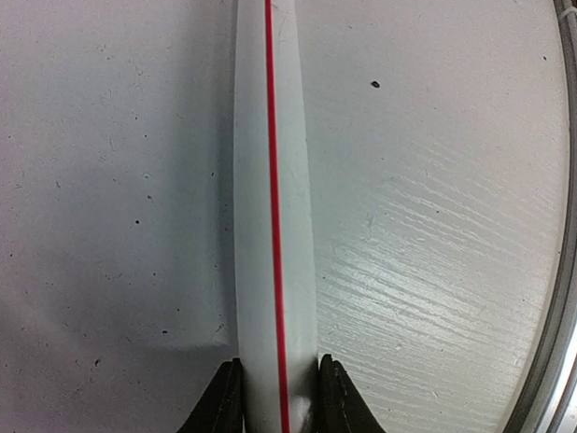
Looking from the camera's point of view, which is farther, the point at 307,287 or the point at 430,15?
the point at 430,15

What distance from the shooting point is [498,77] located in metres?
0.138

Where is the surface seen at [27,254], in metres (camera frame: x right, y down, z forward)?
(-0.113, 0.017, 0.106)

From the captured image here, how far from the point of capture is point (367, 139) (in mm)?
124

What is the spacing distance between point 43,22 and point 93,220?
0.138 meters

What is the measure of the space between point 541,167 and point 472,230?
6.4 centimetres

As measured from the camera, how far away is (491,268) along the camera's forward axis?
119mm

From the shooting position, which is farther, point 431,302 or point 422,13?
point 422,13

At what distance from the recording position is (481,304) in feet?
0.380

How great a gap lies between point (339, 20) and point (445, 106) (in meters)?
0.066

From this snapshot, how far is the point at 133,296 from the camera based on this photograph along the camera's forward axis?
0.351 ft

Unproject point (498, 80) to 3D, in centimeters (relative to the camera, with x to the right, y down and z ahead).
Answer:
(11.5, -7.4, 13.7)

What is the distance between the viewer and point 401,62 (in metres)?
0.133

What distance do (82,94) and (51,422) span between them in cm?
15.1

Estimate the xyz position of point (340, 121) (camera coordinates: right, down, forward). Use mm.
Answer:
(21, -38, 125)

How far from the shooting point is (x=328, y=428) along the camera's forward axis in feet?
0.210

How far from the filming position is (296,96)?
0.124 m

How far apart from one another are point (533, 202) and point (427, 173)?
65mm

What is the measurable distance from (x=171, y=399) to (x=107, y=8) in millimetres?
194

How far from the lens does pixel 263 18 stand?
0.129 m

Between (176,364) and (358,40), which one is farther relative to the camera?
(358,40)
